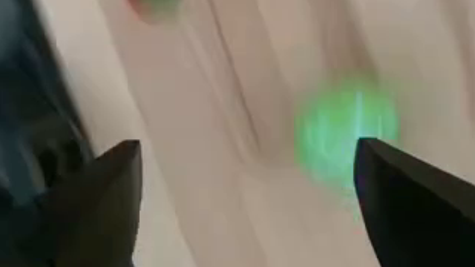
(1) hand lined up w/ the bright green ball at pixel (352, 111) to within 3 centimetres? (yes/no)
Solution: no
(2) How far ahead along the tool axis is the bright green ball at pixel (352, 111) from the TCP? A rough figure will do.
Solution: approx. 10 centimetres
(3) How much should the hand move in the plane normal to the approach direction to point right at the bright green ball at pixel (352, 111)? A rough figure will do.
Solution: right by 6 centimetres; down by 3 centimetres
